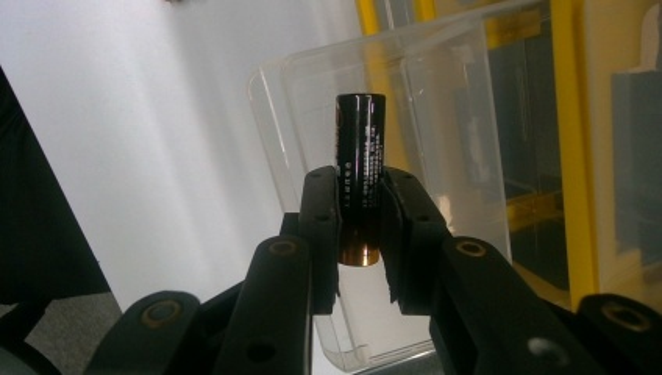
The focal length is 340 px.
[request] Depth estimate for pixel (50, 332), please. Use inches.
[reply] About 40.9 in
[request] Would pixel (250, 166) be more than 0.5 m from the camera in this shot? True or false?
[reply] False
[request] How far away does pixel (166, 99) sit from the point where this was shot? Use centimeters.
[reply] About 28.0 cm
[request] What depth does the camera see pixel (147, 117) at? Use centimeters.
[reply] About 28.1 cm
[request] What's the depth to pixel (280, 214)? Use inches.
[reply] About 12.6 in
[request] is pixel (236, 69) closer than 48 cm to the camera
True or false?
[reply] True
